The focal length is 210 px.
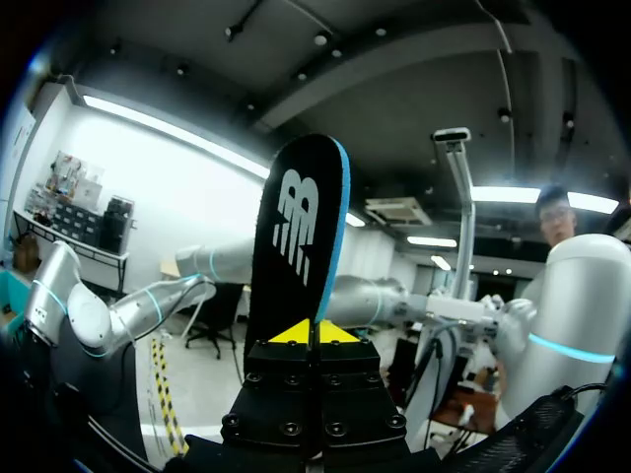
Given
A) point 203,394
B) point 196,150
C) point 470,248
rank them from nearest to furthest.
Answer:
point 470,248 < point 203,394 < point 196,150

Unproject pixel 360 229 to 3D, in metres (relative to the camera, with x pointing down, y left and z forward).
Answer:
(-0.317, -1.013, 4.838)

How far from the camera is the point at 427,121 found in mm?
1956

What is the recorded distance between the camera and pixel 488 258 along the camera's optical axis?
3770 mm

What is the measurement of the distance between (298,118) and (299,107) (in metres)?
0.663

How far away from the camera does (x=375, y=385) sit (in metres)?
0.067

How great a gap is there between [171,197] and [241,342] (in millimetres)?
2216

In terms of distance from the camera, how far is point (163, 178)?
2.240 m

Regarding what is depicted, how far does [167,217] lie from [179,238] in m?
0.366

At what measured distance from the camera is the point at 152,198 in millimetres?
2152

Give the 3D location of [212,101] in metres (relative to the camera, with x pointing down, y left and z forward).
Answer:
(-2.058, 1.522, 2.221)

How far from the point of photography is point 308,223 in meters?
0.143

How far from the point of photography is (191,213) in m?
2.594

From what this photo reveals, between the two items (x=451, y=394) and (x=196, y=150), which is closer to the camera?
(x=451, y=394)

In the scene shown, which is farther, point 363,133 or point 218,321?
point 363,133

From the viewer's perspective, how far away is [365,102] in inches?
80.61

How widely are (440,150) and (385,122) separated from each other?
2.833 feet

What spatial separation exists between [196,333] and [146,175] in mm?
2236

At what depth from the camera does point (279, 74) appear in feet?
6.022

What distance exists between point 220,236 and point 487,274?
21.376 ft

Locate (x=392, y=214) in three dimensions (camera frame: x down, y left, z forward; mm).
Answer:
(-525, -1401, 3670)

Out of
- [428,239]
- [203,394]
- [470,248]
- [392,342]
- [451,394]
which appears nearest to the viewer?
[470,248]

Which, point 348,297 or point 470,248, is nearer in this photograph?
point 348,297
